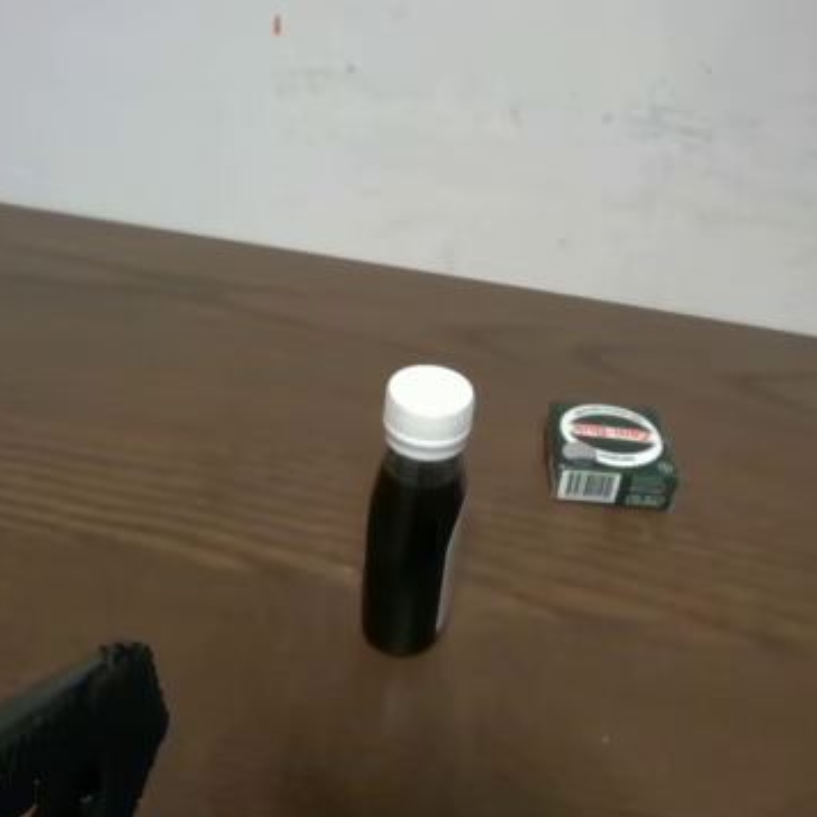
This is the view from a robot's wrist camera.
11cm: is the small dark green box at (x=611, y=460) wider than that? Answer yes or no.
no
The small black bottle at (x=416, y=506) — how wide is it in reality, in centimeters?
Approximately 3.2cm.
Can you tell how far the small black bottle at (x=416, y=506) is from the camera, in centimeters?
The depth is 25.8cm.
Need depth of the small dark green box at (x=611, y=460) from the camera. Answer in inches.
Depth: 15.0in.
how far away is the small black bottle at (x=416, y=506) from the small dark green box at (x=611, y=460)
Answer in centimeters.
They're about 15.1cm apart.
